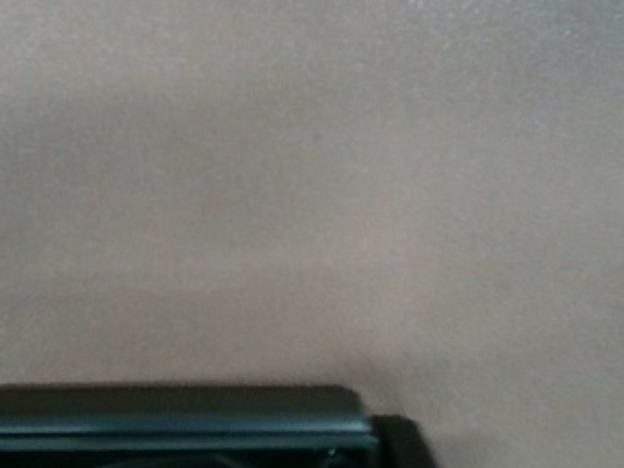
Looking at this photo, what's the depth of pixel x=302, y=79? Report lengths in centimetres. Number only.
13.9
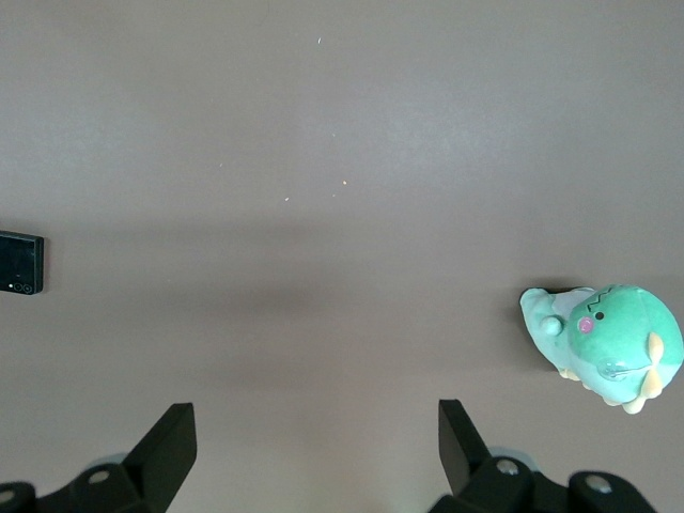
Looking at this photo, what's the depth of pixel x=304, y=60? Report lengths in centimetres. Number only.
52.8
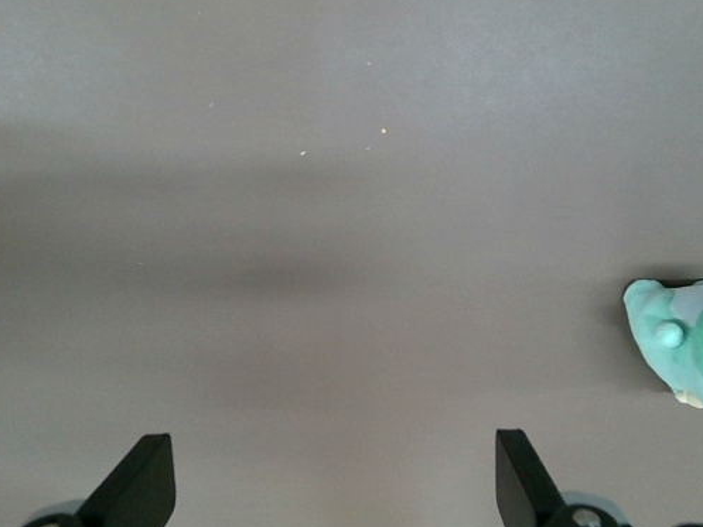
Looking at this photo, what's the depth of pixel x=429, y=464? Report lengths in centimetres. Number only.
61.5
